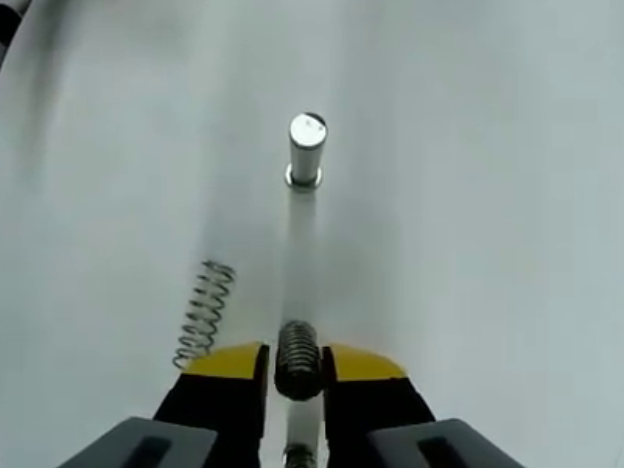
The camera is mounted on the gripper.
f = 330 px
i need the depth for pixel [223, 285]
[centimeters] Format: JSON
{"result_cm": 14.6}

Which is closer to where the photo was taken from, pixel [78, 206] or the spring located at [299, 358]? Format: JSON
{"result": "spring located at [299, 358]"}

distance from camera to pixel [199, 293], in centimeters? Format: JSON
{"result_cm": 14.5}

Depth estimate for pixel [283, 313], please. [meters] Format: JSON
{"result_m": 0.147}

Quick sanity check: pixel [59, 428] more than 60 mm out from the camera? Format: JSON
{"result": true}

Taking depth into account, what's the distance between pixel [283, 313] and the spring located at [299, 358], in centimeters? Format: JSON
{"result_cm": 3.5}

